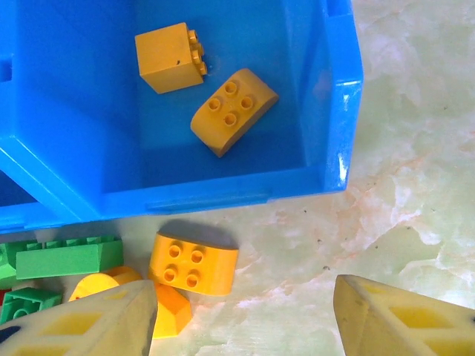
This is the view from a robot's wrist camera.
| gripper advance to level with the green brick at (91,255) | 86 mm |
| the square yellow-orange brick at (172,66) relative offset (hand frame) | 48 mm left, 59 mm up and 144 mm forward |
| left or right the green brick at (91,255) | Left |
